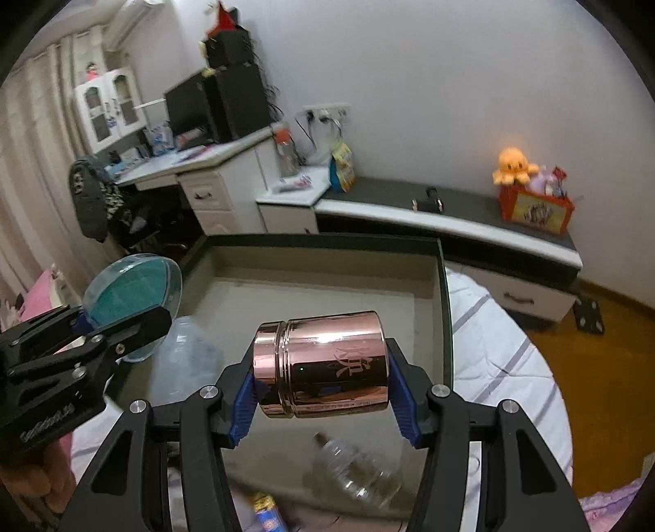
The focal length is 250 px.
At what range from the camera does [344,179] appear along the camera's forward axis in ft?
3.664

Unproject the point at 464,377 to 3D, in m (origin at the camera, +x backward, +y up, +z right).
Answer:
(-0.181, -0.083, 0.122)

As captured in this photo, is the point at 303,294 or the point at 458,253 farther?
the point at 458,253

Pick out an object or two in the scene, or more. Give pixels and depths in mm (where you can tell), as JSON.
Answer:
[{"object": "blue box", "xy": [266, 511]}, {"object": "clear glass jar", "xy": [356, 470]}, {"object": "white striped cloth", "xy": [491, 348], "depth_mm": 192}, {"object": "shiny copper canister", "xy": [323, 364], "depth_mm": 91}]

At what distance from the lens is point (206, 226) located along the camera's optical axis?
118.2 centimetres

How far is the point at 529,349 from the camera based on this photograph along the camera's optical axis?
0.589 ft

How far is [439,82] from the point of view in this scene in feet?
2.374

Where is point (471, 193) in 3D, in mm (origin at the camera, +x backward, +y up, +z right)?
(-994, 410, 705)

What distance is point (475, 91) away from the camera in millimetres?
675

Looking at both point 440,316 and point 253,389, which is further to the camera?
point 440,316

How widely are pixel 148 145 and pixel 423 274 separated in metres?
2.523

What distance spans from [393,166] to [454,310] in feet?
3.563

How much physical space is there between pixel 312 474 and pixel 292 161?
132.5 cm

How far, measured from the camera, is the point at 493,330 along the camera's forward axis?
0.204m

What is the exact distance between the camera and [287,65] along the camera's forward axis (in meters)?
0.909

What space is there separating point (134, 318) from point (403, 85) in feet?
3.918

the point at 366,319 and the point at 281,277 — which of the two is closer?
the point at 366,319

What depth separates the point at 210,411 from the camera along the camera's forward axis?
0.224 feet
